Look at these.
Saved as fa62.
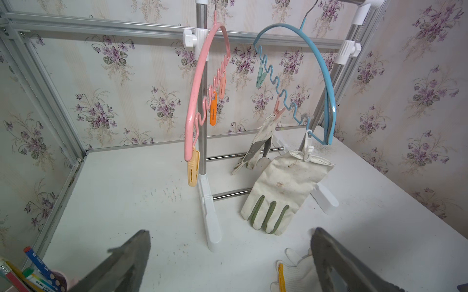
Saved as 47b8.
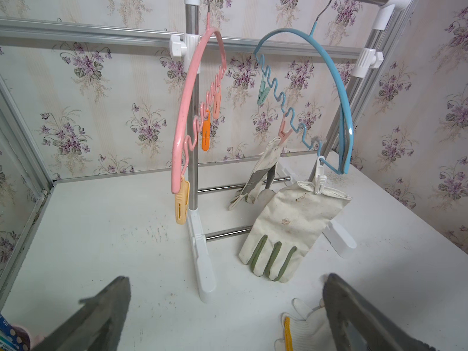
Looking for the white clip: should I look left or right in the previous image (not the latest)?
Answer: Right.
